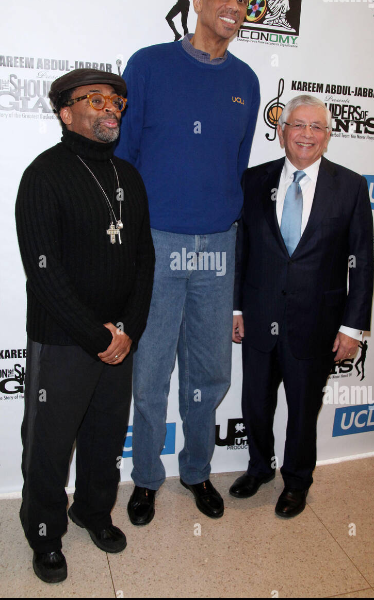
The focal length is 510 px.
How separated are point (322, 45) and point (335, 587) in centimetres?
248

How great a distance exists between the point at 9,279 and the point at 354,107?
195 cm

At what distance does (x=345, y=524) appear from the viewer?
98.1 inches

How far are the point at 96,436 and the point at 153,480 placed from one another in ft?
1.66

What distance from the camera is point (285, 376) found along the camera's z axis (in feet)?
7.98

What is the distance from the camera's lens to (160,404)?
2329 mm

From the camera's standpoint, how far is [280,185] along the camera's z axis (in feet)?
7.59

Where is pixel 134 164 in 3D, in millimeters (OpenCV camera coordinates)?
(-228, -595, 2230)

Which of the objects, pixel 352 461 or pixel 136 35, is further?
pixel 352 461

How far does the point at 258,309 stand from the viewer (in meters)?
2.37

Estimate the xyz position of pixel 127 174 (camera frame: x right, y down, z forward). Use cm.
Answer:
(-23, -48, 196)

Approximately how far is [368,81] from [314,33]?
39 centimetres

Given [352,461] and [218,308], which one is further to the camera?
[352,461]

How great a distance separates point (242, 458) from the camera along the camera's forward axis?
2889mm

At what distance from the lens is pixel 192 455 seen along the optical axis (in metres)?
2.53

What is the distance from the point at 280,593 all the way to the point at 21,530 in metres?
1.16

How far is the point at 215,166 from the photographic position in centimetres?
213

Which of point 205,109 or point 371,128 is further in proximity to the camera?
point 371,128

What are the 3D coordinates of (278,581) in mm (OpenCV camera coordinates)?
(370, 1141, 2099)

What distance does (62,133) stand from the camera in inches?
81.3

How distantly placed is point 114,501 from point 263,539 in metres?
0.71
